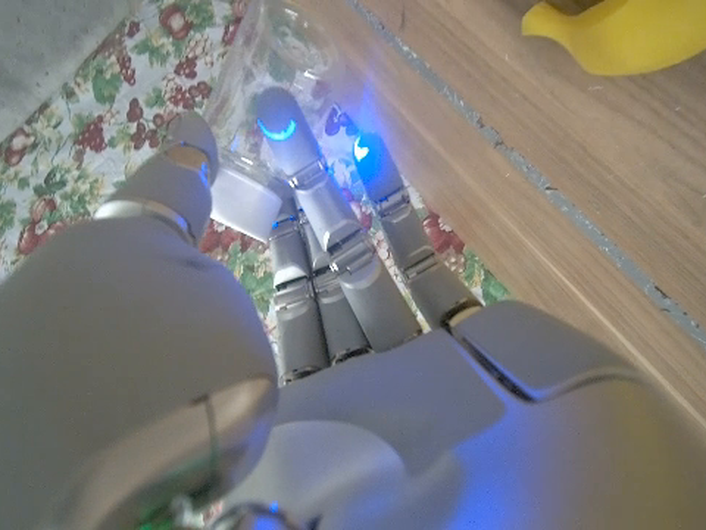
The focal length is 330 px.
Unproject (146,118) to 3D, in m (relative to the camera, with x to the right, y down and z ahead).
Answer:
(-0.446, -0.289, 0.703)

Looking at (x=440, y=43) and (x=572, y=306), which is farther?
(x=572, y=306)

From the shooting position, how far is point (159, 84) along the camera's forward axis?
71.6 cm

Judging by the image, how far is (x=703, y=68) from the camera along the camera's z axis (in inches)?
6.19

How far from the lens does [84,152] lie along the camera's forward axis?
71.3 cm

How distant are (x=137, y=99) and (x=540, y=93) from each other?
80.4 cm

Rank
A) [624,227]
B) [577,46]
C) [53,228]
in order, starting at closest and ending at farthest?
[577,46] < [624,227] < [53,228]

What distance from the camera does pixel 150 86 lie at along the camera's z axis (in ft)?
2.362

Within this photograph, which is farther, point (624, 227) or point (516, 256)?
point (516, 256)

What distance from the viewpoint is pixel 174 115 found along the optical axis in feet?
2.273

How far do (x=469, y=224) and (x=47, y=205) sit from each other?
86.2cm

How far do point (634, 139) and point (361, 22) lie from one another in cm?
29.5

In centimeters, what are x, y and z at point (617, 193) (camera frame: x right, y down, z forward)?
(18.7, -4.6, 24.1)

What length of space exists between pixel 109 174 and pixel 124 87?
0.193m

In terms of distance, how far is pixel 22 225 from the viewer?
2.290 feet

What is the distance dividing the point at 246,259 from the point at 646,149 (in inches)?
21.41

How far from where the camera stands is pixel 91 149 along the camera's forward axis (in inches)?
27.97

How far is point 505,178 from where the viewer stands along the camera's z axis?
1.120ft

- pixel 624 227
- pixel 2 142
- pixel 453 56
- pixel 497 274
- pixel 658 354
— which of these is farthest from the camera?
pixel 2 142

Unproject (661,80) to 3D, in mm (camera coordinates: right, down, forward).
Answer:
(156, -86, 174)

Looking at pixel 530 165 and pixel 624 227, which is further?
pixel 530 165

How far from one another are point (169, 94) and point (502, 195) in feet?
2.311

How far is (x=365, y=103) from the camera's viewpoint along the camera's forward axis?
0.519 metres
